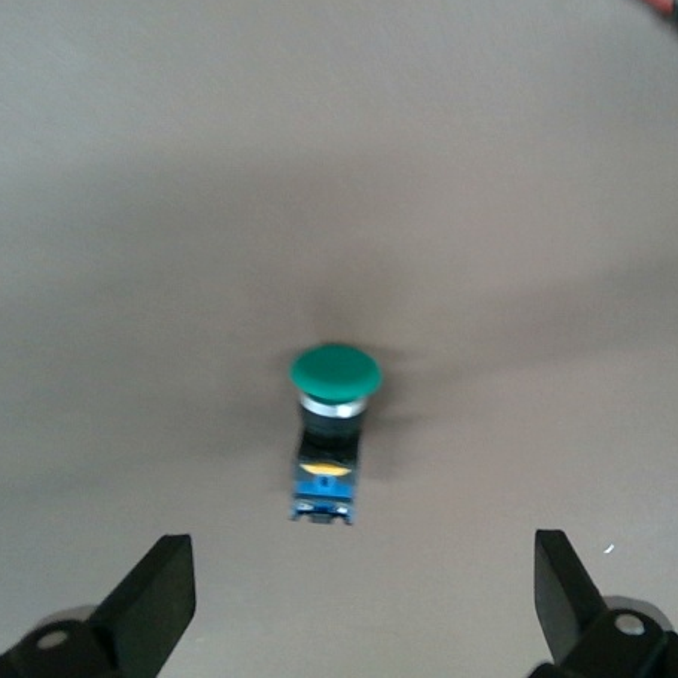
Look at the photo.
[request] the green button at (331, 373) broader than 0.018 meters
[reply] yes
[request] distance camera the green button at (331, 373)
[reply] around 9.6 inches
